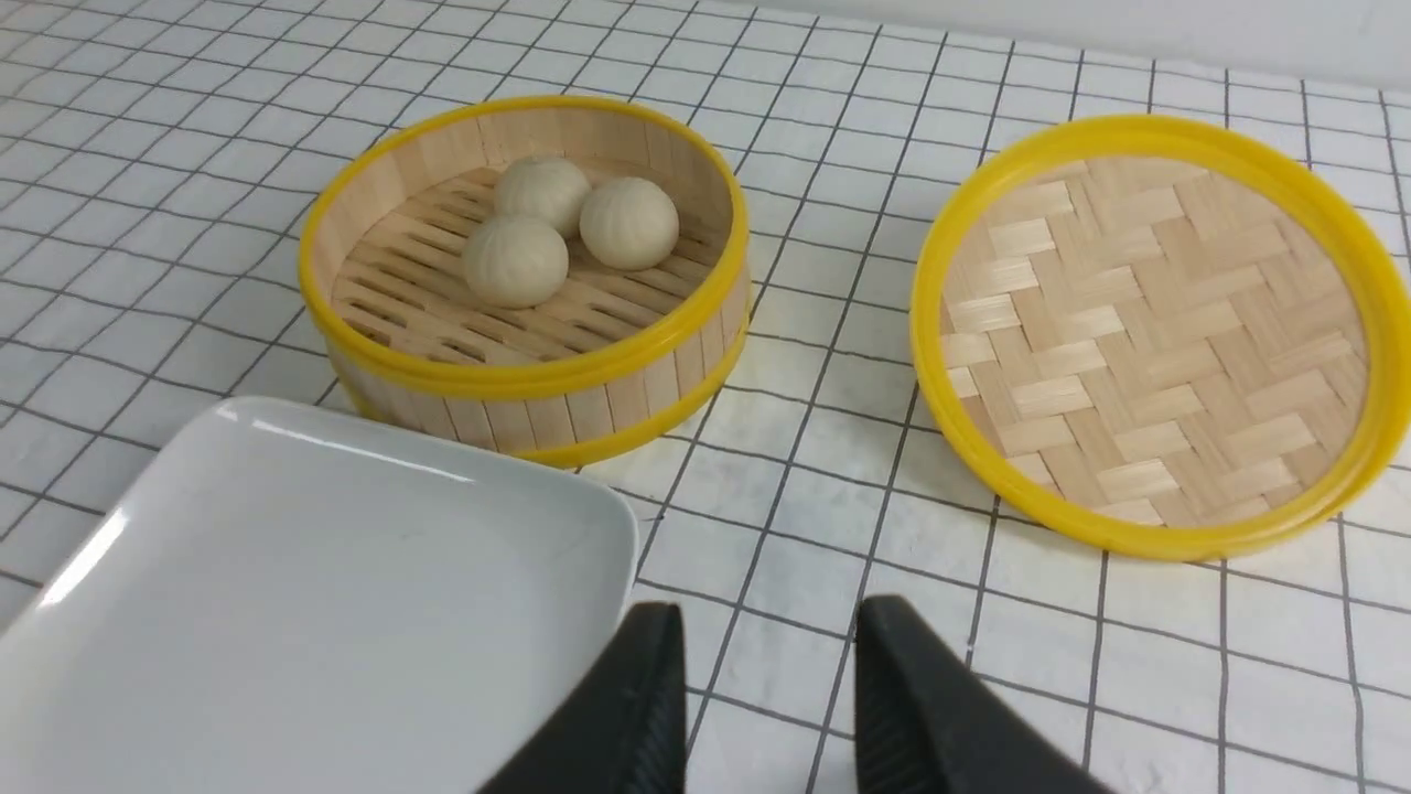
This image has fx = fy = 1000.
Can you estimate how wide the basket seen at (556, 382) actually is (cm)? About 21.1 cm.
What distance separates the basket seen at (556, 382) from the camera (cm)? About 43.3 cm.
